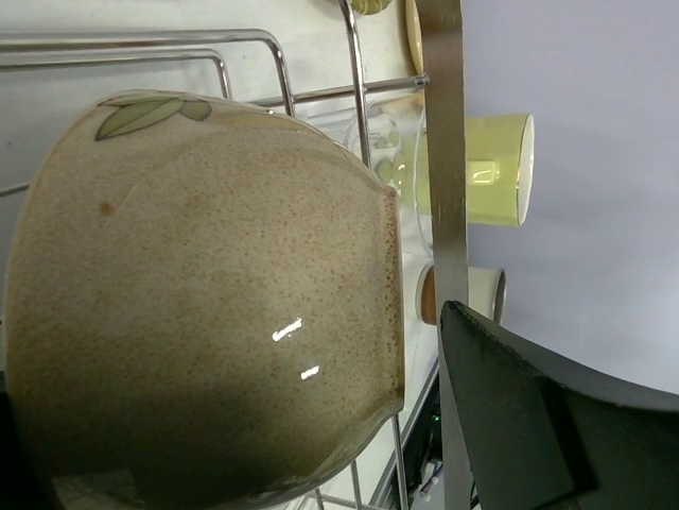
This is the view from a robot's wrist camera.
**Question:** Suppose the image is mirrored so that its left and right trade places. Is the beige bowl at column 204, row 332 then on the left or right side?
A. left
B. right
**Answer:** B. right

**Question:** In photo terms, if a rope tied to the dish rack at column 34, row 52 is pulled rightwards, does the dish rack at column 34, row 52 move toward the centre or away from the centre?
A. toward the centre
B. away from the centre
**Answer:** A. toward the centre

